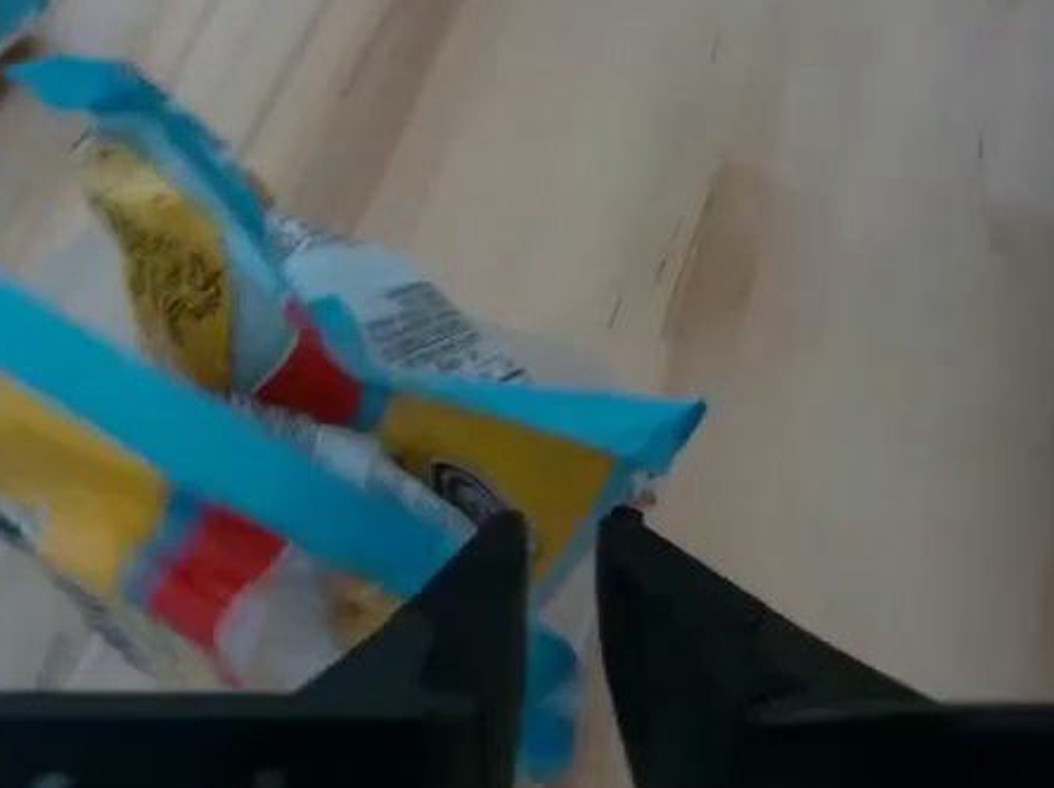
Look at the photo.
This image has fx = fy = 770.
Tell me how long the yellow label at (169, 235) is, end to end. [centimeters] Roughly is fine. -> about 4 centimetres
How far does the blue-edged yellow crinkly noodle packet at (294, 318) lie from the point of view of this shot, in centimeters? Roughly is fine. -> about 11 centimetres
